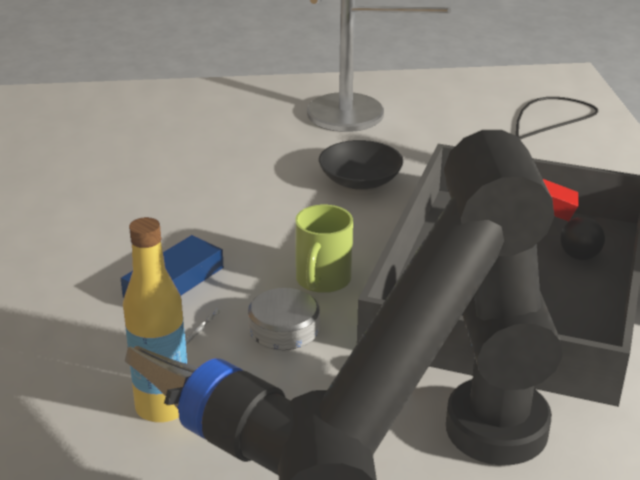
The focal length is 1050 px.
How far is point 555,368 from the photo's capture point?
1.013 meters

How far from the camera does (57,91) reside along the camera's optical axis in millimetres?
1820

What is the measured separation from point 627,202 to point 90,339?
74.6 centimetres

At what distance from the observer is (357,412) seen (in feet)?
2.888

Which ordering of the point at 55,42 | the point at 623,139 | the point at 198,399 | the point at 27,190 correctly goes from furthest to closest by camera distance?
the point at 55,42
the point at 623,139
the point at 27,190
the point at 198,399

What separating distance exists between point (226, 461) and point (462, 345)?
0.965 feet

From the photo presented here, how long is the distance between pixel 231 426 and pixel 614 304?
595 millimetres

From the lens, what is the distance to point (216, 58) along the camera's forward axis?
381.7cm

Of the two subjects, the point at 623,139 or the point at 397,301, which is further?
the point at 623,139

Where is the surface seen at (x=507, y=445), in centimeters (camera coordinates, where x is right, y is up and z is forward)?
(18.8, -20.6, 105.3)

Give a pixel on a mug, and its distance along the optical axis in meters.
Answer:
(323, 251), 1.290 meters

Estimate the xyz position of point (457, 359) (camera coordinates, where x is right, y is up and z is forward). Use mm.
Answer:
(155, -135, 1185)

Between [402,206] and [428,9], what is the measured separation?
0.299 meters

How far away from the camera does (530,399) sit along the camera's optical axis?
106.9cm

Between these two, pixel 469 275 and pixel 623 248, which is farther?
pixel 623 248

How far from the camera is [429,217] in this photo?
4.827 feet

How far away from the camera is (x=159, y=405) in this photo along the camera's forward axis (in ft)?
3.643

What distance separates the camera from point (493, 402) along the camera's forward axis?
105.5 cm
